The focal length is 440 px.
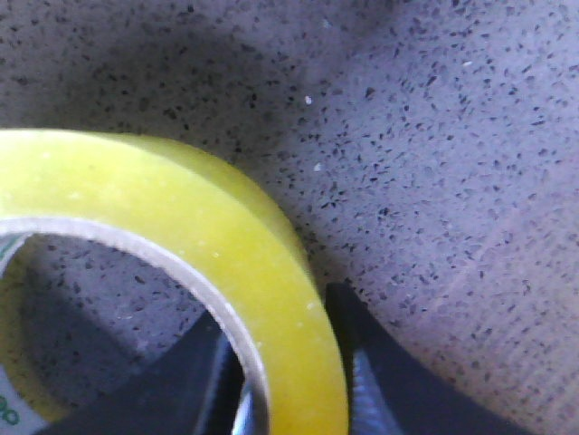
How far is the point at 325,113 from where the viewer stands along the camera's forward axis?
133 mm

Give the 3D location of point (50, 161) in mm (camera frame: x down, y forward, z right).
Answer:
(-7, 70, -37)

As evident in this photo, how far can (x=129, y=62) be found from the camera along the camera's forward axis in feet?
0.427

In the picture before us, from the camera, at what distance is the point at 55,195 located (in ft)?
0.230

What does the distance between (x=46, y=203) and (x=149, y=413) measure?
0.035 meters

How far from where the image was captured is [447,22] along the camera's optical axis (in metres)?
0.132

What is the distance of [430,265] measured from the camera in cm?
14.1

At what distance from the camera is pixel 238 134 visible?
0.133 metres

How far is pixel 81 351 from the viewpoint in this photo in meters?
0.136

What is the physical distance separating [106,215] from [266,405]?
4.2cm

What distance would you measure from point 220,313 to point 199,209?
0.018 m

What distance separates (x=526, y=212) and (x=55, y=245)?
144 mm

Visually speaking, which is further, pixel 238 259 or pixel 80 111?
pixel 80 111

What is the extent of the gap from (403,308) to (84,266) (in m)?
0.098

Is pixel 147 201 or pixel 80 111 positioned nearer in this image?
pixel 147 201

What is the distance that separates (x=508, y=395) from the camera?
0.471 ft

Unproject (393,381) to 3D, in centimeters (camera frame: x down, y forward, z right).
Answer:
(2.7, 7.0, 1.7)

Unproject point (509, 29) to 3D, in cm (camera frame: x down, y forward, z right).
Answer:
(-5.2, 13.3, 6.6)

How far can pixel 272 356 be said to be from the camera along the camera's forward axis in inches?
3.05

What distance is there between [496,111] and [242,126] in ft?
0.256

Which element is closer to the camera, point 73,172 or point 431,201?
point 73,172
